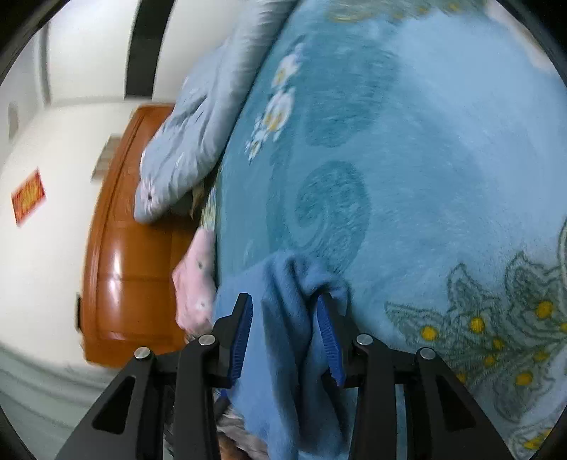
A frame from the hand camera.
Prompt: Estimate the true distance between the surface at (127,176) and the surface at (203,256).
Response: 36.1 in

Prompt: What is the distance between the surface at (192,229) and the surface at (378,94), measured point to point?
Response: 41.0 in

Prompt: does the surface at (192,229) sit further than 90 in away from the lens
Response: No

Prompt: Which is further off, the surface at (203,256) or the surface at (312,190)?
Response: The surface at (203,256)

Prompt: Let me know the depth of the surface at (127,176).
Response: 37.5 in

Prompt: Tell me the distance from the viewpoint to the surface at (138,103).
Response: 51.4 in

